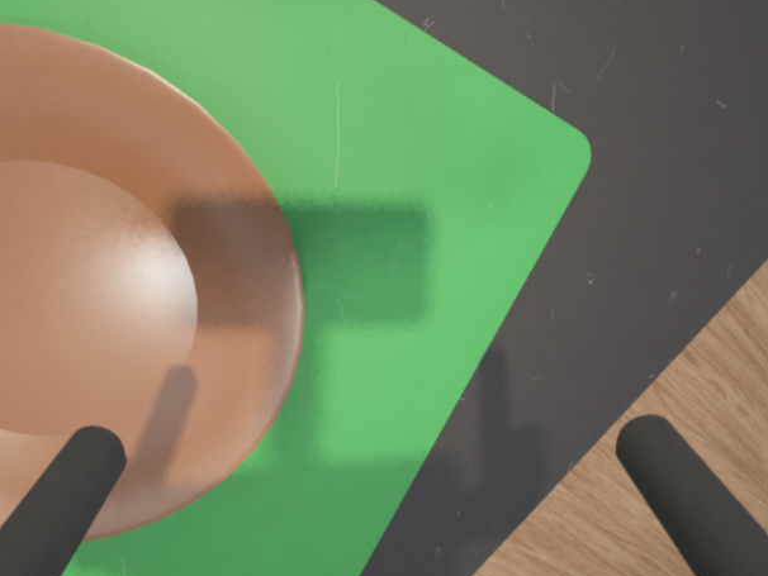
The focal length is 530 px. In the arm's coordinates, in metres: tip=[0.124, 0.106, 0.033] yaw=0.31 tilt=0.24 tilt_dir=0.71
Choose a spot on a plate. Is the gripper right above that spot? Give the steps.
Plate: pixel (75, 280)
Spot straight below the gripper: (300, 286)
Error right in the picture ≈ -0.088 m
Error up in the picture ≈ 0.013 m
Picture right, in the arm's axes = (cos(yaw), sin(yaw)) = (cos(0.31), sin(0.31)) = (0.952, 0.305)
Picture up, in the arm's axes = (-sin(yaw), cos(yaw)) = (-0.305, 0.952)
Move = error right × picture right + error up × picture up = -0.088 × (0.952, 0.305) + 0.013 × (-0.305, 0.952) = (-0.088, -0.014) m
Target = tip + move = (0.124, 0.106) + (-0.088, -0.014) = (0.036, 0.092) m
Length of the move = √((-0.088)² + (-0.014)²) = 0.089 m
Lined up (within 0.02 m)? 0.089 ≥ 0.02, so no
